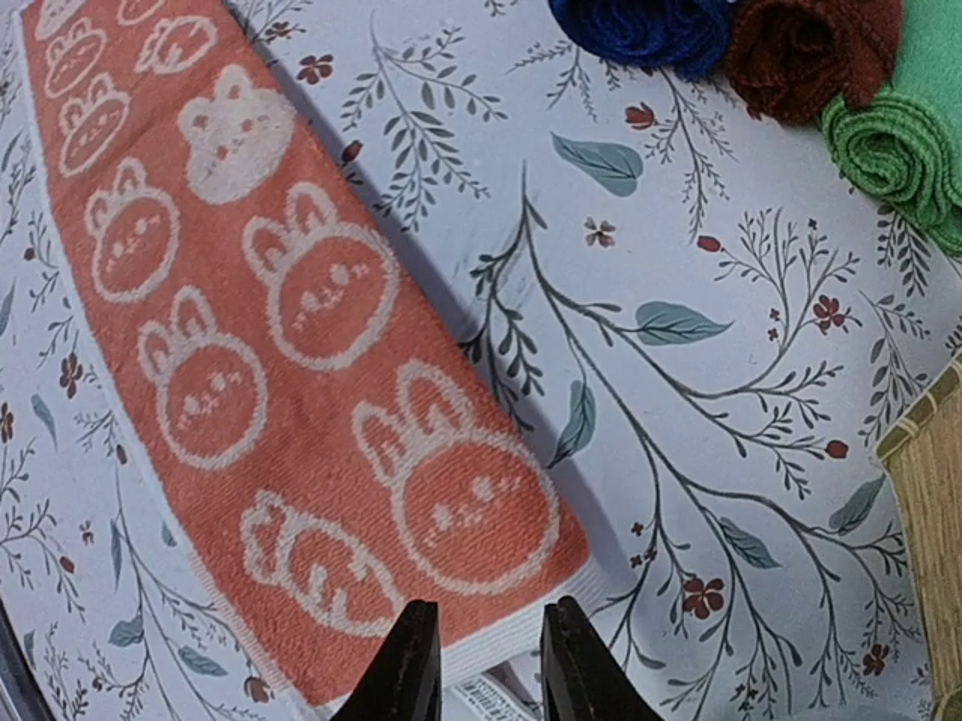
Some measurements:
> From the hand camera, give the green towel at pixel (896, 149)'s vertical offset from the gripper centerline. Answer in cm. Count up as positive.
+9.8
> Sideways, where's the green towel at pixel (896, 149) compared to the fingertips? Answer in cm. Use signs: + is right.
+13.8
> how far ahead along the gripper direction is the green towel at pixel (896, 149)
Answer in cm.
7.8
